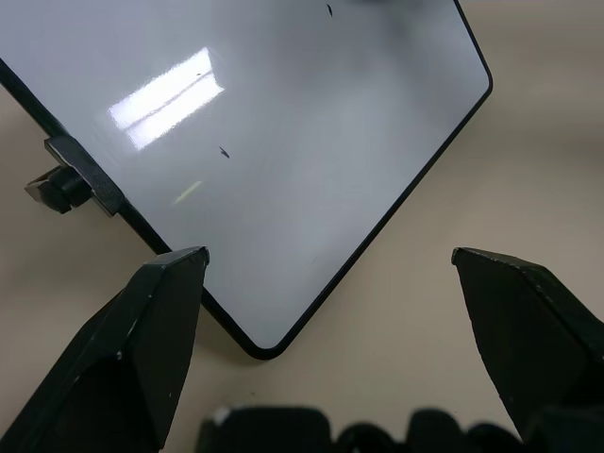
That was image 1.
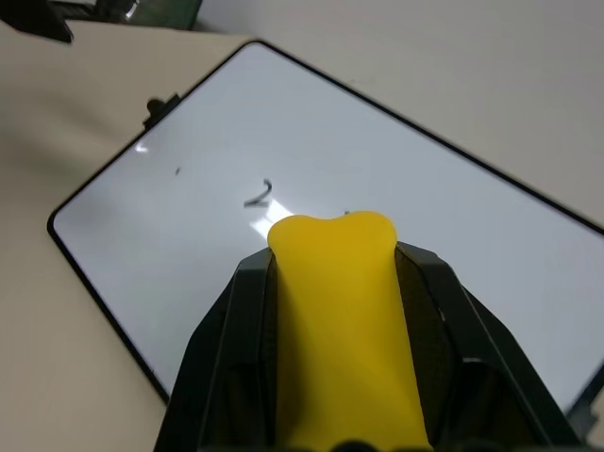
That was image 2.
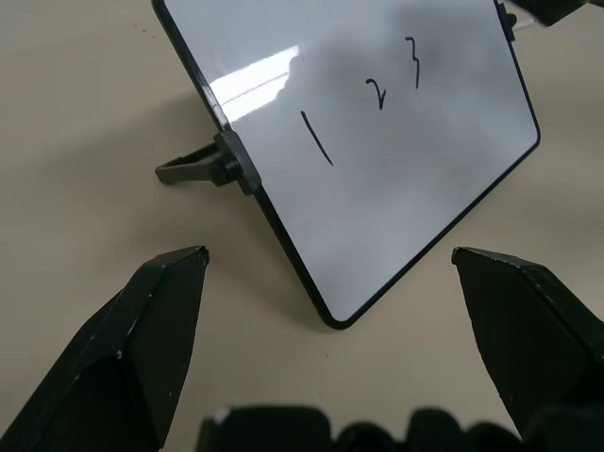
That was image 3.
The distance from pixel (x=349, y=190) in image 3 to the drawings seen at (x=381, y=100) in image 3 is 60 mm.
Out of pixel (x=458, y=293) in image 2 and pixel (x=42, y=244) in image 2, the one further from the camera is pixel (x=42, y=244) in image 2.
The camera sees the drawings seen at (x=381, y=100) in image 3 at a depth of 218 mm.
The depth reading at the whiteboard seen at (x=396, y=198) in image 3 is 223 mm.
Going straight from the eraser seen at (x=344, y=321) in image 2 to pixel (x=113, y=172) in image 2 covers 206 mm.
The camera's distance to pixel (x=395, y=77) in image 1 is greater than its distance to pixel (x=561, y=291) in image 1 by 147 mm.
